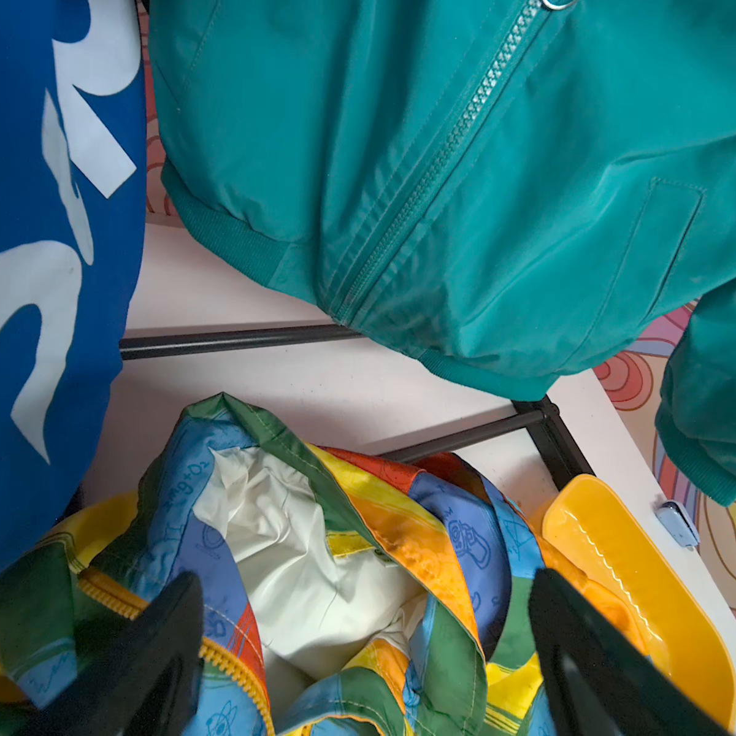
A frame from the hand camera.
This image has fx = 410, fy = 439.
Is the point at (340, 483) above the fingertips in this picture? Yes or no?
yes
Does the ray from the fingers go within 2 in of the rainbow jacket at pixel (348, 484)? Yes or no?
no
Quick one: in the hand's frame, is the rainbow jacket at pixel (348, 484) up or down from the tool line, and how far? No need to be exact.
down 4 in
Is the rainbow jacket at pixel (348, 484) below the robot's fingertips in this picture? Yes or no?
no
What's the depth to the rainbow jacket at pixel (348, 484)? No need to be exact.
10 in
